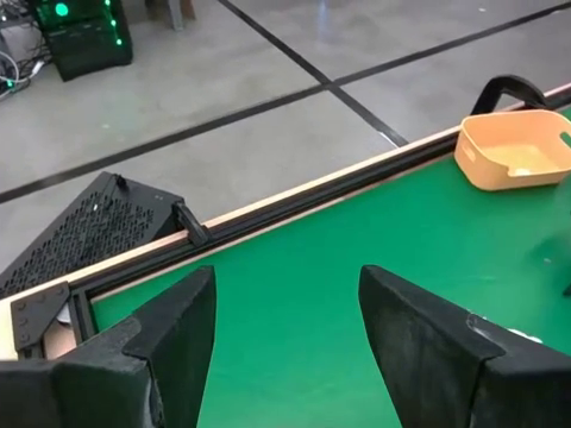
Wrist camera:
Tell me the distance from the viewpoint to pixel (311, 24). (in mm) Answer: 2828 millimetres
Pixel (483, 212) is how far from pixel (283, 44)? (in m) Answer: 2.375 metres
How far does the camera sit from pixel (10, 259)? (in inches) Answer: 54.6 inches
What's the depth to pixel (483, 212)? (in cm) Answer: 54.4 centimetres
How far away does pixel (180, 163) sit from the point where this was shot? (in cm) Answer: 178.6 centimetres
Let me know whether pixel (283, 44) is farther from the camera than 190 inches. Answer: no
